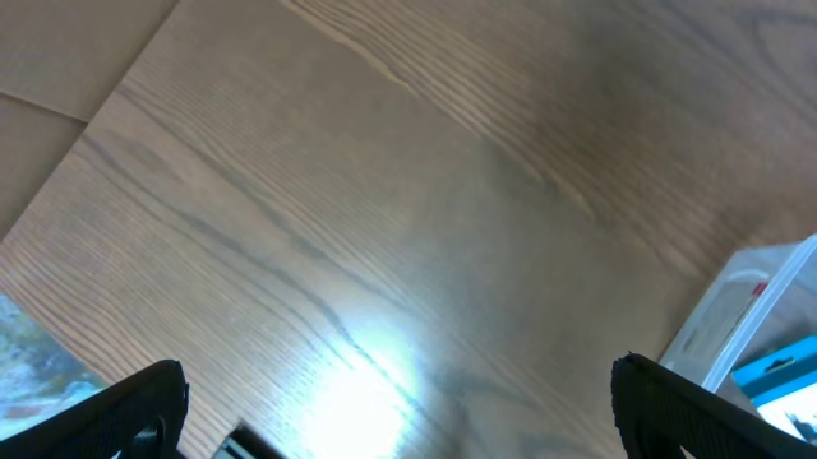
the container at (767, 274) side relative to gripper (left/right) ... Right
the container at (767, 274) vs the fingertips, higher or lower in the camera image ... Higher
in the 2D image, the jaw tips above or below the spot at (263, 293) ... Below
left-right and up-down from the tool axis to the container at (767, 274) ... 11.0 in to the right; 4.0 in down
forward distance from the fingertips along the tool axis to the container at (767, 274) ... 8.0 in
